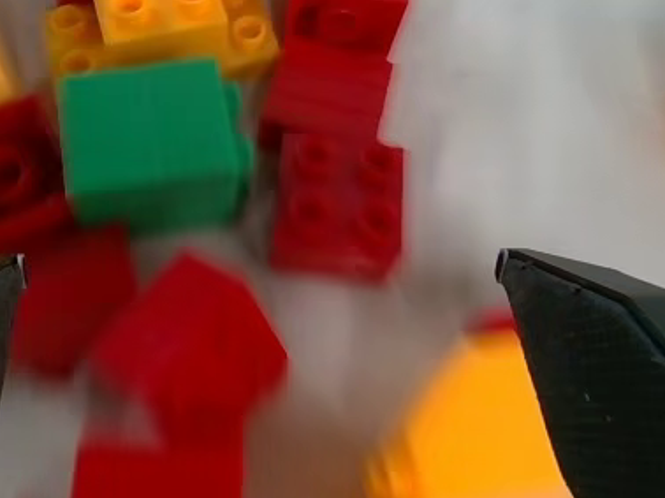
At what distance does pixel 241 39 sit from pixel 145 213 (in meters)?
0.052

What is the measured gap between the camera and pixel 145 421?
0.147 m

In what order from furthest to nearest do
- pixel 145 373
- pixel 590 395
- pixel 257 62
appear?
pixel 257 62
pixel 145 373
pixel 590 395

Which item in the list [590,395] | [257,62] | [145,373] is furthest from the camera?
[257,62]

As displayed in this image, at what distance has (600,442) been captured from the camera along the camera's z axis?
0.275ft

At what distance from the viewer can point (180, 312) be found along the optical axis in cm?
12.9

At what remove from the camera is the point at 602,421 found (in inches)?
3.28

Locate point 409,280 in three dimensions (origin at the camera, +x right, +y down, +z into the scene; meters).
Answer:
(0.017, 0.007, 0.169)

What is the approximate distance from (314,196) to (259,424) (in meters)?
0.051

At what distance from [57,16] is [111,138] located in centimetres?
5.1

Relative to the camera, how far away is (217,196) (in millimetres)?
151

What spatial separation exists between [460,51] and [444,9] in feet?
0.049

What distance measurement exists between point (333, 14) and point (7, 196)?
89 mm

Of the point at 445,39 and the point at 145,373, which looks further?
the point at 445,39

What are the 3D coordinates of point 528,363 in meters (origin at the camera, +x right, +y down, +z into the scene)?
(0.027, 0.016, 0.103)

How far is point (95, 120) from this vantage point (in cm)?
14.0

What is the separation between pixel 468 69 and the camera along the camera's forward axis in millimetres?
196

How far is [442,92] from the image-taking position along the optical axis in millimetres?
192

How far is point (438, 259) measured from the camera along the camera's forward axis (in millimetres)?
173

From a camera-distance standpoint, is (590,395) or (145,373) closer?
(590,395)

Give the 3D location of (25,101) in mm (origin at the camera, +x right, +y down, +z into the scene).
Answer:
(-68, -33, 146)

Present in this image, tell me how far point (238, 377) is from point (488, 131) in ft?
0.324
